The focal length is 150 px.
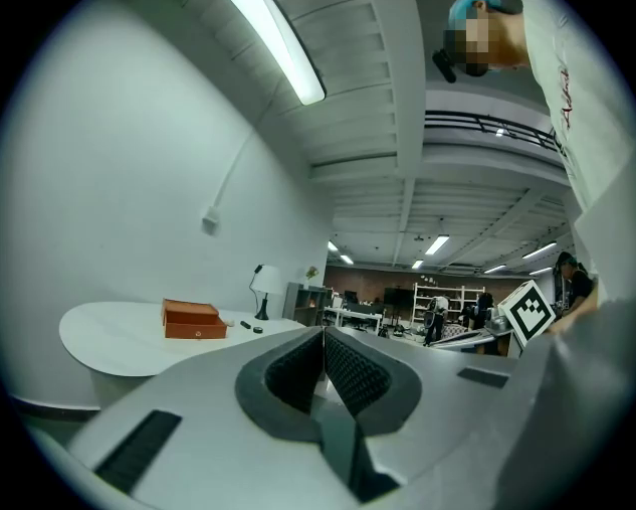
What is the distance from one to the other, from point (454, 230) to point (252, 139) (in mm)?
4044

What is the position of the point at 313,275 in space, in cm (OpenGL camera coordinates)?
(-5.2, -25.8, -193.0)

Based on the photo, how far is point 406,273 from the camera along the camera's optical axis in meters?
4.883

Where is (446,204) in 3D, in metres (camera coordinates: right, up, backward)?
(2.259, 0.882, -2.107)

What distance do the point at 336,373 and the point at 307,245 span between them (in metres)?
1.971

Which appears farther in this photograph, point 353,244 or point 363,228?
point 353,244

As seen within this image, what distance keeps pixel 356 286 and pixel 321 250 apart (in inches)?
130.20

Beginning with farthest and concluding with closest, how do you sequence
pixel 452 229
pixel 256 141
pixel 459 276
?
1. pixel 459 276
2. pixel 452 229
3. pixel 256 141

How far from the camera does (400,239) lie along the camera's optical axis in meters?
3.464

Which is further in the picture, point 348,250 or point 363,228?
point 348,250

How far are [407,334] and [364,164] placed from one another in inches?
222.00

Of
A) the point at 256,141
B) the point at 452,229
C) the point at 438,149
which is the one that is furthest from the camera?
the point at 452,229

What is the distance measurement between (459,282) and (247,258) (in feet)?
20.845

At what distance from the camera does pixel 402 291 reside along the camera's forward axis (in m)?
4.928

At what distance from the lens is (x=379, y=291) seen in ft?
16.406

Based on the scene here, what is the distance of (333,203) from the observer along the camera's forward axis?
2793 millimetres

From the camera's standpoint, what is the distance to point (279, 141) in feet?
4.296

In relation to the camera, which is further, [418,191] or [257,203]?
[418,191]

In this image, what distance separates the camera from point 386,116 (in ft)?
3.399

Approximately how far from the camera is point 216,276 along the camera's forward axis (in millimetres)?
920

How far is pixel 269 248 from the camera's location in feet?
4.553

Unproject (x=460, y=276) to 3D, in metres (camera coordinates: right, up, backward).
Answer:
(5.032, -0.772, -4.141)

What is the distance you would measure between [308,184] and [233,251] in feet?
4.525
